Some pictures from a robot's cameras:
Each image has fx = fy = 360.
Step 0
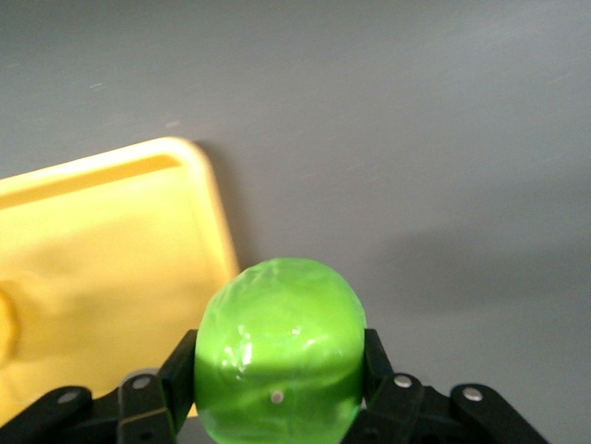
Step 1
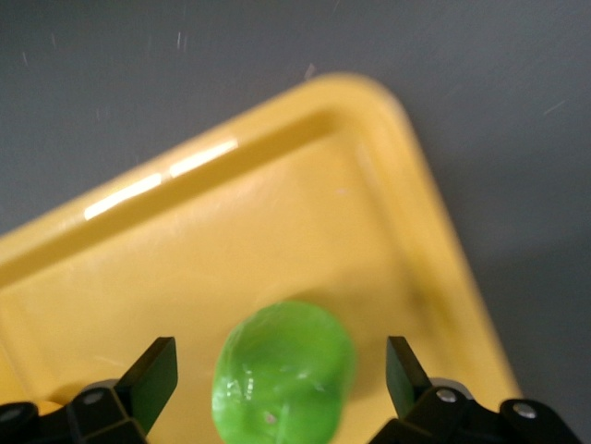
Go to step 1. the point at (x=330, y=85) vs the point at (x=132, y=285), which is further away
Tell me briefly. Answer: The point at (x=132, y=285) is more distant.
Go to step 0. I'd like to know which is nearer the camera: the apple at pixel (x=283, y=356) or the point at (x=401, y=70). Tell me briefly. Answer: The apple at pixel (x=283, y=356).
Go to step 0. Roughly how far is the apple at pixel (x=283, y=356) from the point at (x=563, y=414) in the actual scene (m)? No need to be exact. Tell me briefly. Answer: About 0.36 m apart.
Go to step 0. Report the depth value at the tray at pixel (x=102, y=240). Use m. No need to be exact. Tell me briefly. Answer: Approximately 0.34 m.
